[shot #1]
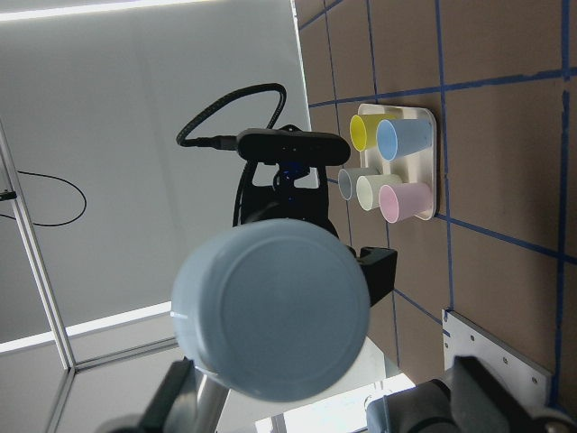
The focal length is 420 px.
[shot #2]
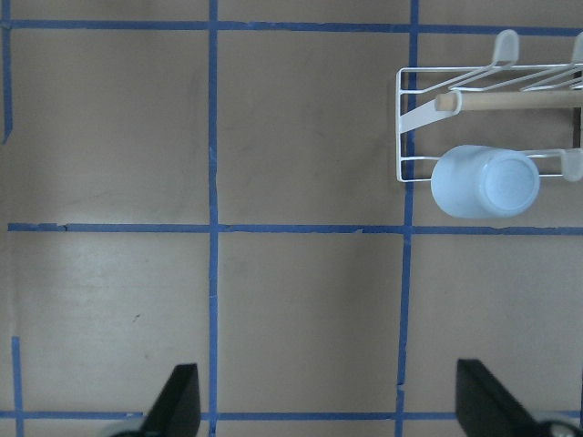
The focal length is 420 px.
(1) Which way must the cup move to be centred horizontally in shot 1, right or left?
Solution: left
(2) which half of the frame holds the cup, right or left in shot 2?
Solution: right
